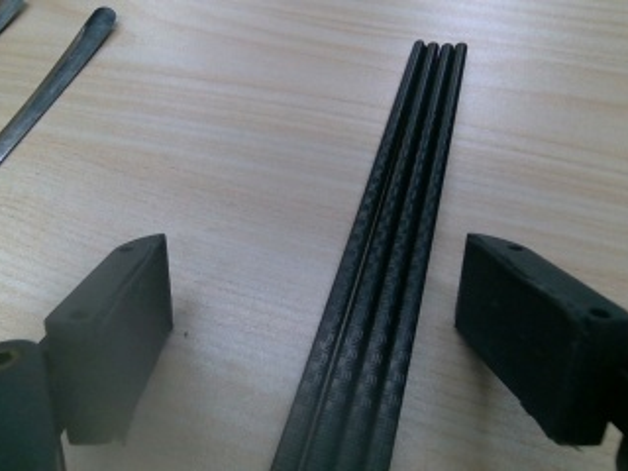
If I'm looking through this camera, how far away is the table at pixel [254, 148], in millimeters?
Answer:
131 mm
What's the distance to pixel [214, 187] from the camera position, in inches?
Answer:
4.8 in
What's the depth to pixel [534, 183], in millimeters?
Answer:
131 mm
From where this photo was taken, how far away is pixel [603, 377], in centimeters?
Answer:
6.6 cm
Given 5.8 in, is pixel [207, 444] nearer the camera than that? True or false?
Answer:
True
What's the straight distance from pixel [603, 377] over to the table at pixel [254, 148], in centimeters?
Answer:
10.1 cm
